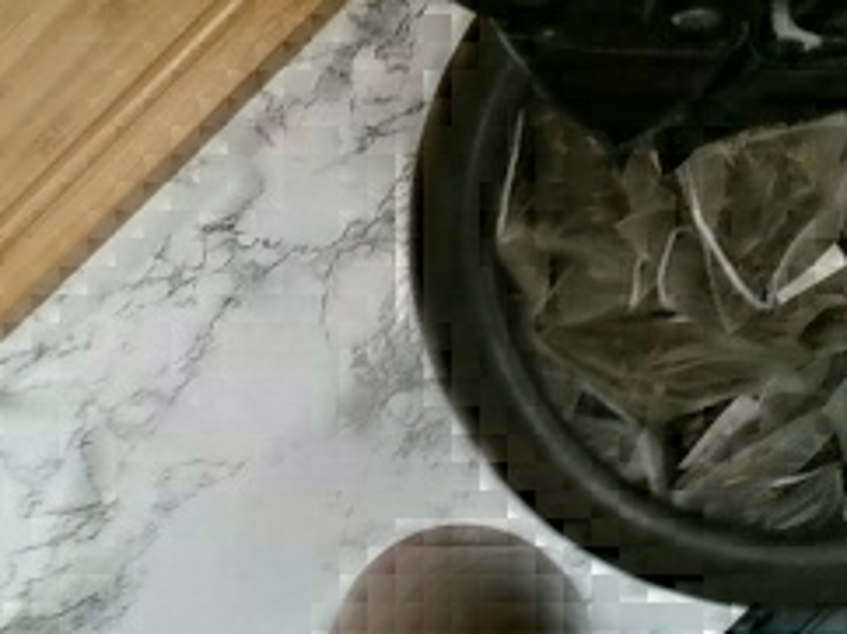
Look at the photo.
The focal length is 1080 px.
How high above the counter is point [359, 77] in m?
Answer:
0.000
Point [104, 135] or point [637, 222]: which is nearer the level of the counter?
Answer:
point [104, 135]
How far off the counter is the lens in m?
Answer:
0.361
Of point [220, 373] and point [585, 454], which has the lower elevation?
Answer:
point [220, 373]
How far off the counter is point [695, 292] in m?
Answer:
0.144
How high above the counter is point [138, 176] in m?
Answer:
0.017
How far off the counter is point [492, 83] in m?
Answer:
0.140
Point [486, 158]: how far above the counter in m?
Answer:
0.139
